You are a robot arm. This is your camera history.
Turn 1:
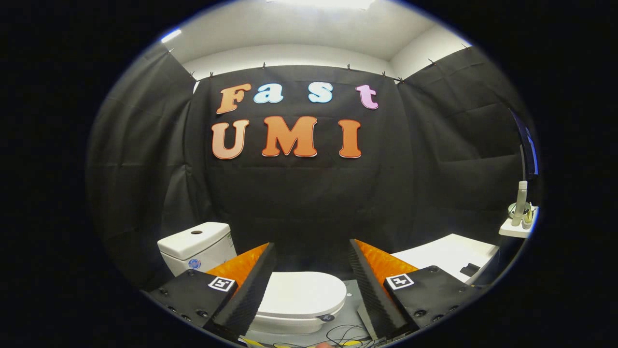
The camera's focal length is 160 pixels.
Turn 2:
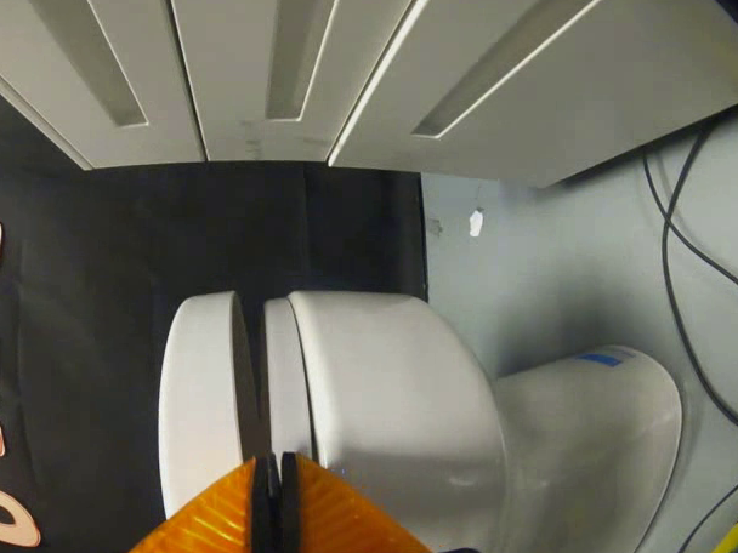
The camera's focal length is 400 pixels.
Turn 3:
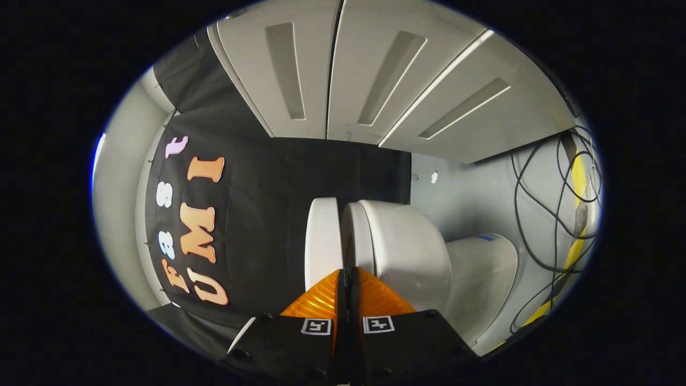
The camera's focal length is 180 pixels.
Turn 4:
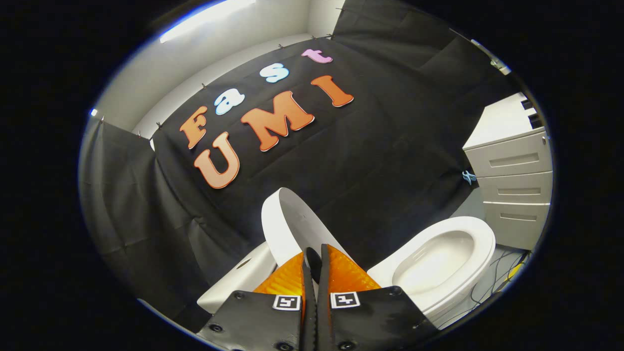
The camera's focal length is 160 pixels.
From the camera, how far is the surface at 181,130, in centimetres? 95.3 cm
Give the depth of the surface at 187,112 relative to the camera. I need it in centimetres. 97.0 cm
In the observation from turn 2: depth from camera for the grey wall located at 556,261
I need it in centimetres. 54.4 cm
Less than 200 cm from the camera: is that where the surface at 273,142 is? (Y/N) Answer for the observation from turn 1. Y
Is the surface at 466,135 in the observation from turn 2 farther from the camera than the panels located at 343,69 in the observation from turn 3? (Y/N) Y
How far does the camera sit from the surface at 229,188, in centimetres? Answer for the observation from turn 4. 90.2 cm
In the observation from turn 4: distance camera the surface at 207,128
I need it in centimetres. 93.8 cm
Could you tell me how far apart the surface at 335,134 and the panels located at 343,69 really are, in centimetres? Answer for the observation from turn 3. 19.4 cm
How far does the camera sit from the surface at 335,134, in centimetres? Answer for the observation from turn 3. 33.8 cm
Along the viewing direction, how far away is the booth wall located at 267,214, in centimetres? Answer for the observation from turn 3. 82.9 cm
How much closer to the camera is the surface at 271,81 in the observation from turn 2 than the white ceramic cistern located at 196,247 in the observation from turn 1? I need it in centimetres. 10.5 cm
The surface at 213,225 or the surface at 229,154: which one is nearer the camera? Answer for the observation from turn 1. the surface at 213,225
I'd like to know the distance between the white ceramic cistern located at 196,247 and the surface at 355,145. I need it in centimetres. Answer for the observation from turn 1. 116.7 cm
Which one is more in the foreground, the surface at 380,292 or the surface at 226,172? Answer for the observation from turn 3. the surface at 380,292
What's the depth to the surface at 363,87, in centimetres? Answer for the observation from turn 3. 18.0 cm
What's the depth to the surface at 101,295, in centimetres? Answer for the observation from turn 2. 74.7 cm
